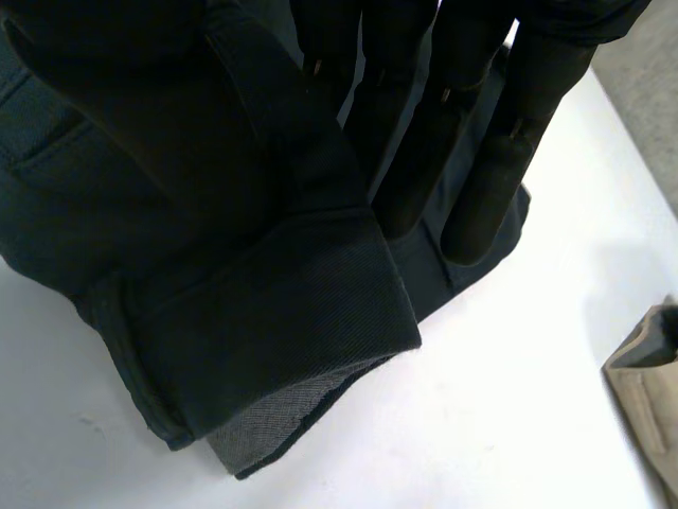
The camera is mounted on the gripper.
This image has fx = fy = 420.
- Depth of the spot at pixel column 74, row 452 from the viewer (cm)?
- about 13.1cm
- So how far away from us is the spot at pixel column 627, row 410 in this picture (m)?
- about 0.300m
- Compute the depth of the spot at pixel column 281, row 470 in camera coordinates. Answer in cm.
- about 16.3cm
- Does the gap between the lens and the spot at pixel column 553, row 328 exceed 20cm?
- yes
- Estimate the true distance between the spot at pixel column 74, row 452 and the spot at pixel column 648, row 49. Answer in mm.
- about 785mm
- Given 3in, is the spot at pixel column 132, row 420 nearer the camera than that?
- no
